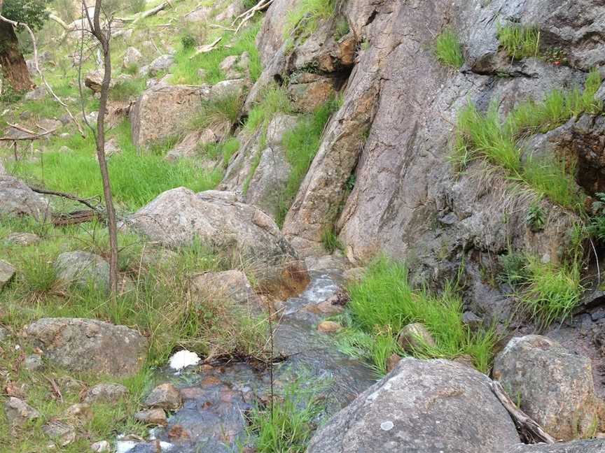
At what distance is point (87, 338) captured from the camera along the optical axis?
360 cm

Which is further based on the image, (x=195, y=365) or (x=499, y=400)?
(x=195, y=365)

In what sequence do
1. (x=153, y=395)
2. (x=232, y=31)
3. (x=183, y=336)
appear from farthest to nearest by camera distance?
(x=232, y=31)
(x=183, y=336)
(x=153, y=395)

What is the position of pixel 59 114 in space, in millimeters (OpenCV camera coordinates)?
(-5629, -2600, 13219)

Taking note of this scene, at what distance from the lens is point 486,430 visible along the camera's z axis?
2.58 m

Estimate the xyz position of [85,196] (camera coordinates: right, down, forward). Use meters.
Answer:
(-3.11, -0.43, 8.19)

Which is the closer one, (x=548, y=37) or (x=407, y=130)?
(x=548, y=37)

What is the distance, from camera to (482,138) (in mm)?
4527

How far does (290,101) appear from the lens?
26.5ft

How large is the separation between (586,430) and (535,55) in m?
3.22

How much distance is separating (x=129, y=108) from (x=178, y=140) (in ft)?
7.95

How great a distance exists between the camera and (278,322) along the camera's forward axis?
4535 millimetres

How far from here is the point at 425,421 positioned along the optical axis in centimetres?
257

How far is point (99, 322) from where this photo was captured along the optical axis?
374 centimetres

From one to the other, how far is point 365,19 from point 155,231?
3.89 m

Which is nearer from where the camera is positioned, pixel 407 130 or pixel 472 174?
pixel 472 174

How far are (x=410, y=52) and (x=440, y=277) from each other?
9.64 ft

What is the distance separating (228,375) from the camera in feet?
12.5

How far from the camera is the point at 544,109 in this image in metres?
4.28

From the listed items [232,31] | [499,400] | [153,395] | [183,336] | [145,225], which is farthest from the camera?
[232,31]

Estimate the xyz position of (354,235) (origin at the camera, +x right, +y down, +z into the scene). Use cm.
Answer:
(55, 9, 600)

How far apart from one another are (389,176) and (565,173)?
2173mm

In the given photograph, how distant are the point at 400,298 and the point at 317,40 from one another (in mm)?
4832
